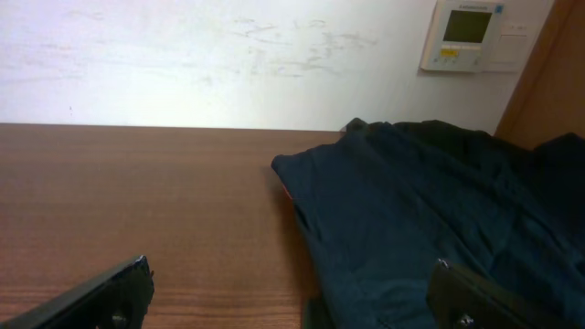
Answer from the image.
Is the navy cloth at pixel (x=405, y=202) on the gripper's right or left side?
right
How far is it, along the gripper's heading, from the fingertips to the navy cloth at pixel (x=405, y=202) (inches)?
approx. 10in
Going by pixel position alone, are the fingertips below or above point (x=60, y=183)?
below
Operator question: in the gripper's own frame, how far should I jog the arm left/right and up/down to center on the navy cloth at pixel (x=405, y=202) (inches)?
right: 6in, down: 5in
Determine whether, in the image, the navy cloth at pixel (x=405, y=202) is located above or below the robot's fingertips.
above
